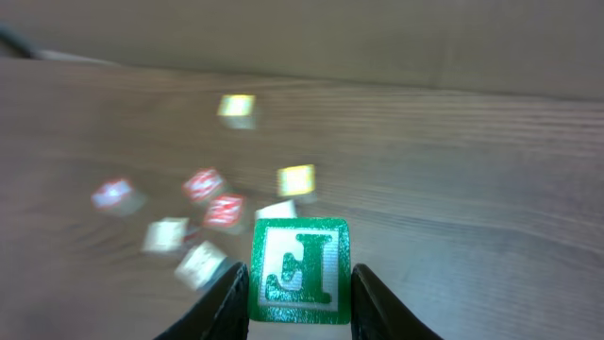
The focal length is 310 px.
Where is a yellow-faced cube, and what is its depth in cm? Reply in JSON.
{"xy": [296, 176], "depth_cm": 31.1}
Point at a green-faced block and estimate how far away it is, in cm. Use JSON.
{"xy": [300, 248], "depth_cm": 9.3}
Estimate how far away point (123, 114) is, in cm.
45.5
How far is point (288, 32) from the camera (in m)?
0.351
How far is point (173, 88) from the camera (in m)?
0.455
